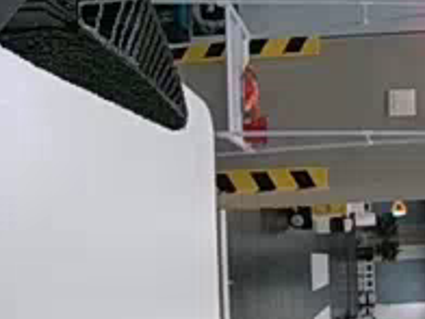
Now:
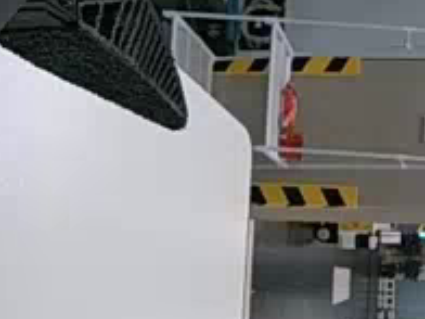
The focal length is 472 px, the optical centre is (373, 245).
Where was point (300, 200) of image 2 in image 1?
[270, 185]
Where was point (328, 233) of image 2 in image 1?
[302, 219]
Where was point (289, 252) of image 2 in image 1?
[264, 242]
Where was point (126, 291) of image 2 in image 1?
[96, 261]
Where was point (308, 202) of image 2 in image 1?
[279, 186]
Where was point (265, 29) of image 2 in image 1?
[219, 12]
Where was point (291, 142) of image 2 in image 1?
[255, 126]
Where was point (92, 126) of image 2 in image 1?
[42, 93]
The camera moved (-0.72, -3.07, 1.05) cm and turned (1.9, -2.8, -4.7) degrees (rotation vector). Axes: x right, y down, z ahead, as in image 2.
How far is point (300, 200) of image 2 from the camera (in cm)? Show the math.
Same point in image 1: (270, 185)
Lens distortion: small
With the camera's turn undone = (270, 185) rotated by (-1.9, 2.8, 4.7) degrees = (299, 194)
Parallax in y = 194 - 200 = -6 px, too small to triangulate
Depth: about 223.1 cm
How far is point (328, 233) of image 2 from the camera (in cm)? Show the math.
Same point in image 1: (302, 219)
Lens distortion: small
With the camera's turn undone = (302, 219) rotated by (-1.9, 2.8, 4.7) degrees = (327, 230)
Parallax in y = 230 - 233 = -3 px, too small to triangulate
Depth: about 529.6 cm
